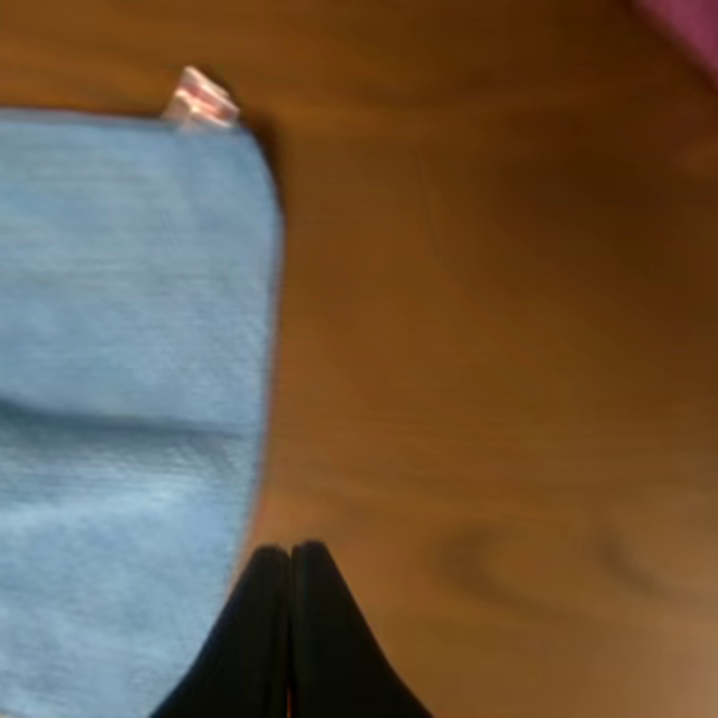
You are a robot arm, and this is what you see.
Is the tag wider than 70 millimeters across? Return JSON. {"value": false}
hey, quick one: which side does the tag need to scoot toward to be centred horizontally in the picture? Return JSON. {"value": "right"}
